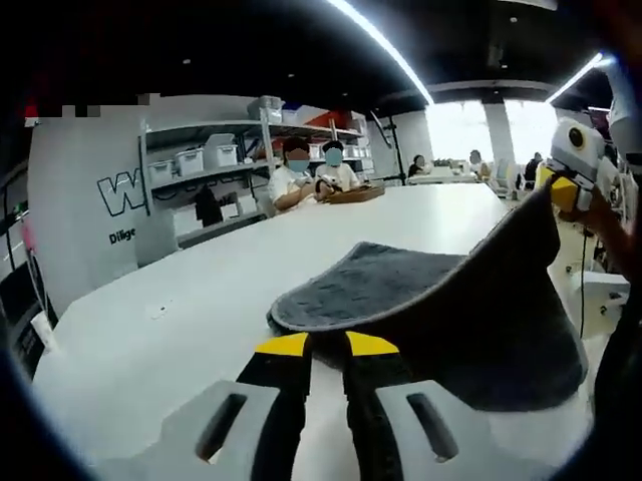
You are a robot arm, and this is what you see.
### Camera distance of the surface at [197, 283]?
44 cm

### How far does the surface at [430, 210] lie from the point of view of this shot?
71 cm

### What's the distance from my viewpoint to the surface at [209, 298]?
35 cm

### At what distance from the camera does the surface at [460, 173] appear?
286 cm

